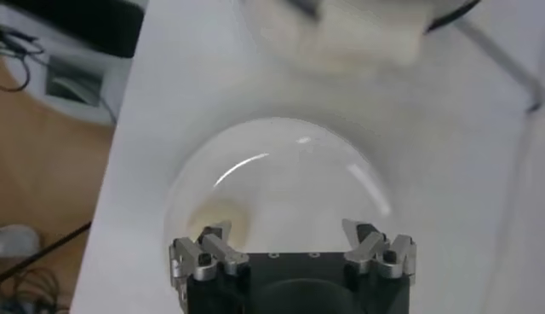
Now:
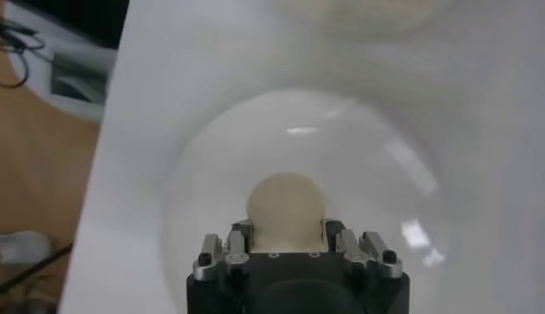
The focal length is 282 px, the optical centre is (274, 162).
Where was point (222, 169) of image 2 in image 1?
[217, 181]
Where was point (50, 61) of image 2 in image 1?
[46, 65]
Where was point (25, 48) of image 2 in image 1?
[26, 53]
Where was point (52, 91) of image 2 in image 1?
[47, 93]
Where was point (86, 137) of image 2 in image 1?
[77, 136]
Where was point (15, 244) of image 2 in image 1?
[4, 238]
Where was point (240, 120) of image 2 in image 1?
[232, 143]
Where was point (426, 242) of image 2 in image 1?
hidden
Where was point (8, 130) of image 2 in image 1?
out of view
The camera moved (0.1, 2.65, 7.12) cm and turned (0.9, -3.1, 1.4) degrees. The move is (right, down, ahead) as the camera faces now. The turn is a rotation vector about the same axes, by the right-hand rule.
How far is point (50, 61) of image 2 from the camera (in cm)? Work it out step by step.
Match in image 1: (46, 65)
Lens distortion: small
Corrected for the turn = (46, 65) rotated by (-0.9, 3.1, -1.4) degrees = (69, 79)
Parallax in x = 69 - 50 = 19 px
Pixels from centre = 69 - 274 = -205 px
Depth = (focal length * move right - pixels from centre * move ahead) / parallax = (282 * 0.1 - (-205) * 7.12) / 19 = (28.2 - (-1459.6)) / 19 = 1487.8 / 19 = 78.3 cm
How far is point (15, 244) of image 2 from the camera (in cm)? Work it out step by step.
Match in image 1: (4, 238)
Lens distortion: small
Corrected for the turn = (4, 238) rotated by (-0.9, 3.1, -1.4) degrees = (33, 245)
Parallax in x = 33 - 15 = 18 px
Pixels from centre = 33 - 274 = -241 px
Depth = (focal length * move right - pixels from centre * move ahead) / parallax = (282 * 0.1 - (-241) * 7.12) / 18 = (28.2 - (-1715.92)) / 18 = 1744.12 / 18 = 96.9 cm
